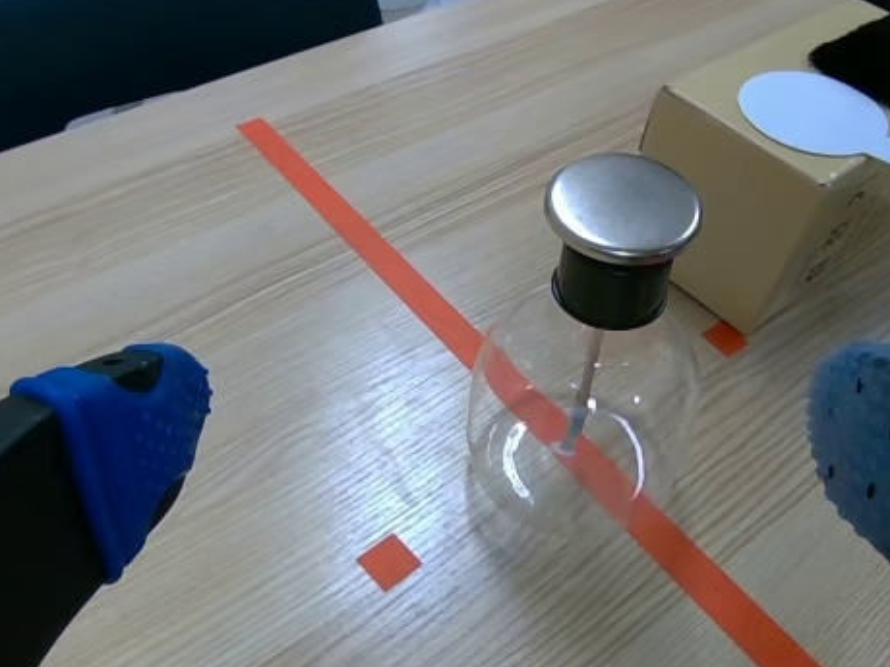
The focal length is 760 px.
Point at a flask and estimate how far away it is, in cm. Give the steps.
Pixel: (583, 397)
Edges: (490, 332), (692, 354)
Apparent span = sqrt((692 - 490)^2 + (354 - 332)^2) = 203 px
Physical span ≈ 7.7 cm
Distance from the camera = focal length * physical span / apparent span = 760 * 7.7 / 203 = 28.8 cm
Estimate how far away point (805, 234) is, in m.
0.352
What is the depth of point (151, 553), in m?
0.316
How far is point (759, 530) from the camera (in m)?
0.330
